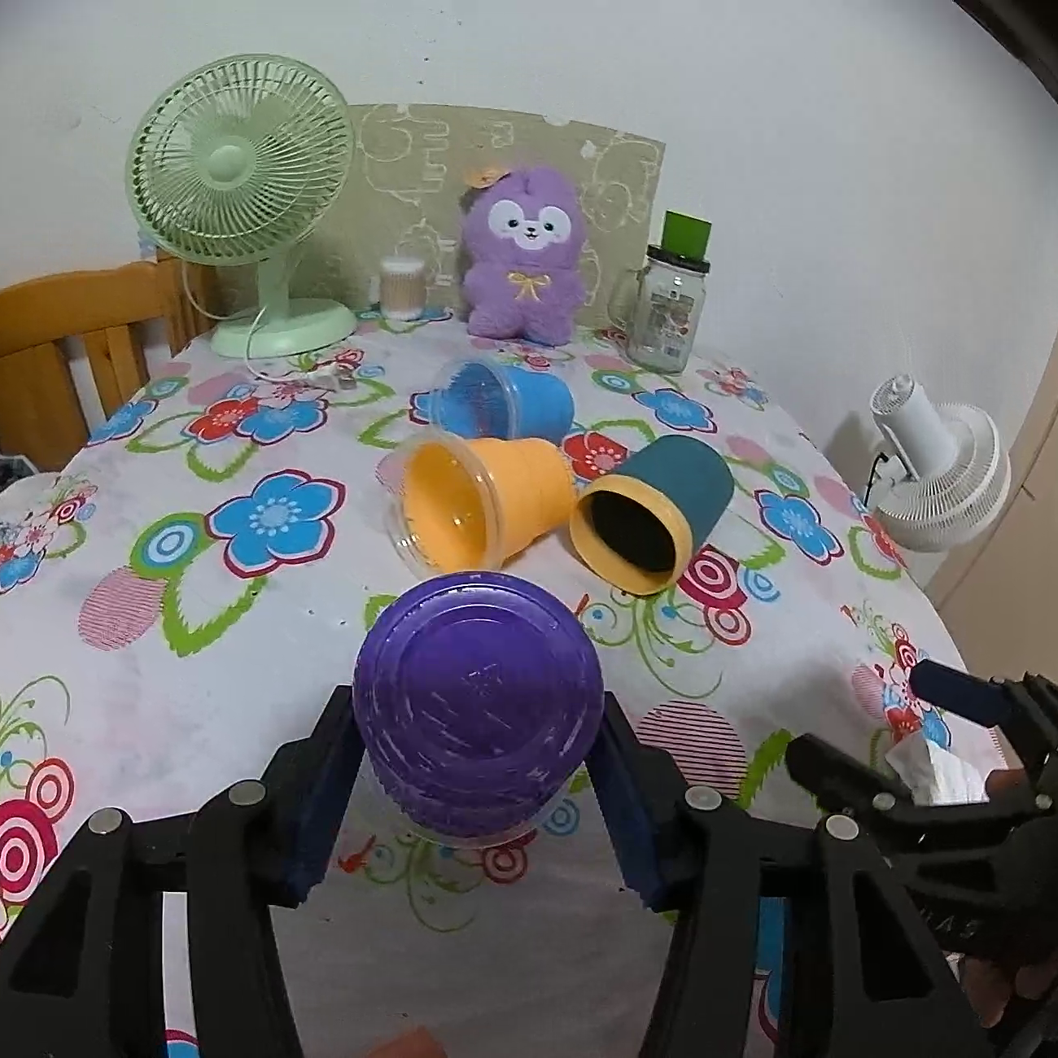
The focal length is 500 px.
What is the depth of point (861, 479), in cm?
76.3
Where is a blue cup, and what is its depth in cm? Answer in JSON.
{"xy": [480, 398], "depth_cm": 31.8}
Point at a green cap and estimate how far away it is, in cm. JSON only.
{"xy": [684, 233], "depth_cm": 39.7}
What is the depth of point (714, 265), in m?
0.530
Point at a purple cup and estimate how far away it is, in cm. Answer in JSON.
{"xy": [475, 684], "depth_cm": 9.9}
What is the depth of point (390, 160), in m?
0.446
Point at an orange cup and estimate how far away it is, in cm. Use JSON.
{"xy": [494, 497], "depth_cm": 21.0}
